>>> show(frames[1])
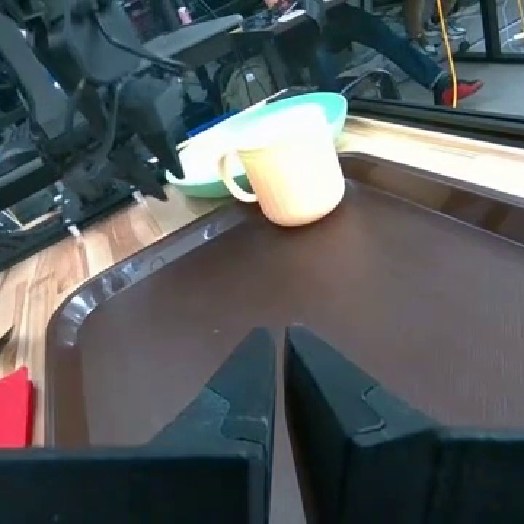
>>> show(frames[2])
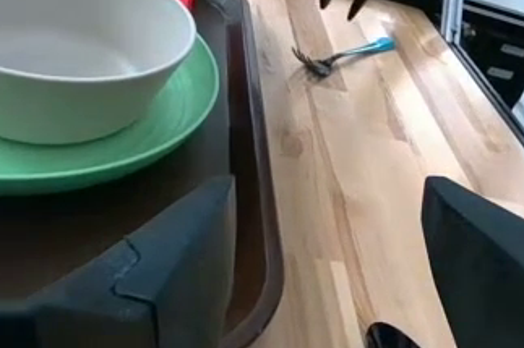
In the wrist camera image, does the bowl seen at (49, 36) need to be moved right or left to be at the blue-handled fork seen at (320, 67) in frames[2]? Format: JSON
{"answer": "right"}
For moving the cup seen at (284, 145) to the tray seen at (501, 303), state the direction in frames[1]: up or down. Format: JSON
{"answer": "down"}
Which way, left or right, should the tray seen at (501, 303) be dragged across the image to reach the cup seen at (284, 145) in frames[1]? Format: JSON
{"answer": "left"}
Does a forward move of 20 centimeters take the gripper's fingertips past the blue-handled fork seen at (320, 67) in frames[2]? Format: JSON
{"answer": false}
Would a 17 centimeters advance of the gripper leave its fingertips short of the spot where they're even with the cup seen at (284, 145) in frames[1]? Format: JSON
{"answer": true}
